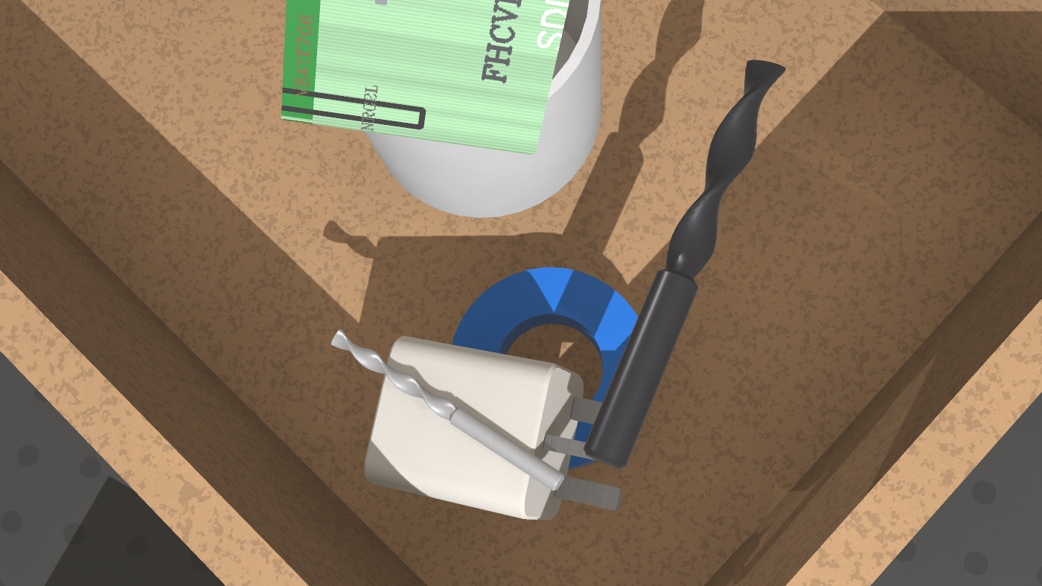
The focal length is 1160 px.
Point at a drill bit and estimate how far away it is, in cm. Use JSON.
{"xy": [457, 416], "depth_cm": 30.2}
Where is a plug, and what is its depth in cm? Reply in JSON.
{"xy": [499, 402], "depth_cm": 30.5}
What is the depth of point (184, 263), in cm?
38.1
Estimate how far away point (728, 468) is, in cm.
35.6
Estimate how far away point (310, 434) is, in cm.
36.8
